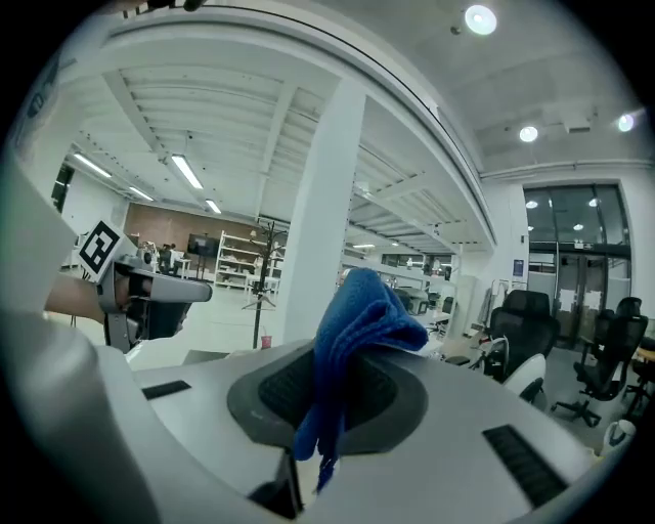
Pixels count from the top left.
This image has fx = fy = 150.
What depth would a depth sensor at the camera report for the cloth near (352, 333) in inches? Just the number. 3.2
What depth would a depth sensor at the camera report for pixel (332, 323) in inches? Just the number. 3.5
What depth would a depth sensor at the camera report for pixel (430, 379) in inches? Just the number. 2.0
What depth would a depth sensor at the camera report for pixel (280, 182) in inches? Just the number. 110.4
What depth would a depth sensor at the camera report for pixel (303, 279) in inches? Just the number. 25.1
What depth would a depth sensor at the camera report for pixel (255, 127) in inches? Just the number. 55.3
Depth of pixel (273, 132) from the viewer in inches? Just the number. 53.1
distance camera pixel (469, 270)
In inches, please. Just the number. 154.2
